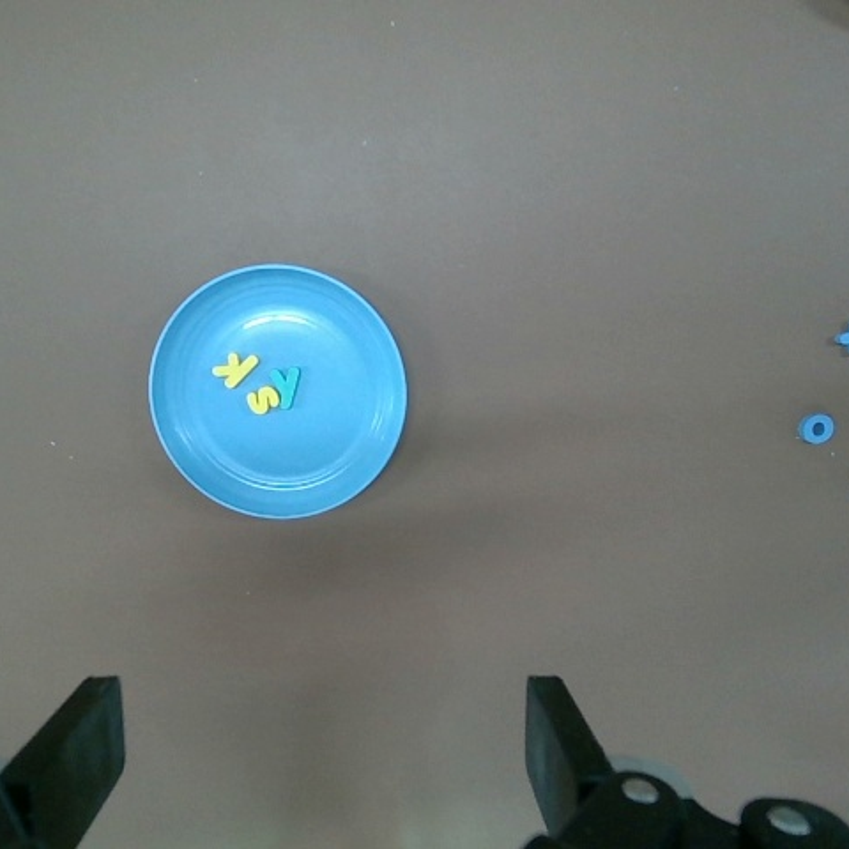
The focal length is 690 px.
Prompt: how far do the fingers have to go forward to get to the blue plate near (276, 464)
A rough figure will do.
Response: 392 mm.

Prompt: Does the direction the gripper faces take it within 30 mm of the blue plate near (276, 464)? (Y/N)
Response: N.

